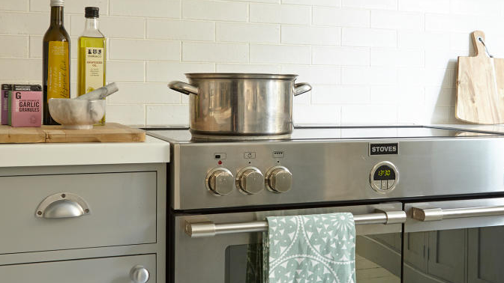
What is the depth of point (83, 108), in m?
1.65
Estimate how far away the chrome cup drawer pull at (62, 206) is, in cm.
143.9
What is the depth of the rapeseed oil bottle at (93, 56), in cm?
184.4
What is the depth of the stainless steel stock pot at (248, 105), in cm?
165.2
